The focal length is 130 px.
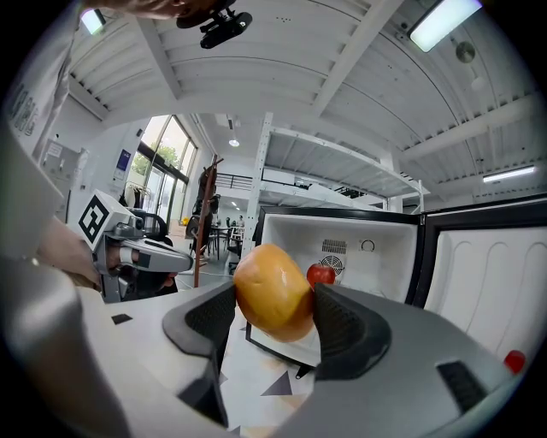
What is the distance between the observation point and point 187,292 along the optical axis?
60 mm

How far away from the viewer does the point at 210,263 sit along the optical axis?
8.340 ft

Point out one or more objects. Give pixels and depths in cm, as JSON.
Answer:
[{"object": "orange", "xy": [272, 291], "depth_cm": 7.9}]

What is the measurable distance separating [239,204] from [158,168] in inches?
144.42

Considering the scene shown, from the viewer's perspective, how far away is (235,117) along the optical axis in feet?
12.415

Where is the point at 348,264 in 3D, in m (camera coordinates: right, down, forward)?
(0.268, 0.167, 0.415)

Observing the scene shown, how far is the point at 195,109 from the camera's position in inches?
50.83

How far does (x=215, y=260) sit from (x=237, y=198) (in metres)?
3.795

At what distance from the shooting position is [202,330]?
0.165ft

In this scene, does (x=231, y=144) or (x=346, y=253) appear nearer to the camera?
(x=346, y=253)

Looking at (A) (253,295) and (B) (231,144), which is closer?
(A) (253,295)

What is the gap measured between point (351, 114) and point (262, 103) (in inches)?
48.50

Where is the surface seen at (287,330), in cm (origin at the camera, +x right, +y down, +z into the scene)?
(1.0, 8.0, 7.5)

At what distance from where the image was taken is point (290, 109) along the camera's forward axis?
137.3 cm

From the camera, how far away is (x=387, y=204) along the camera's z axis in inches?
62.89

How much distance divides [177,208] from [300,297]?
20.955 ft

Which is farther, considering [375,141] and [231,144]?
[231,144]

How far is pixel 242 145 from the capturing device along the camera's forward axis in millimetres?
5514
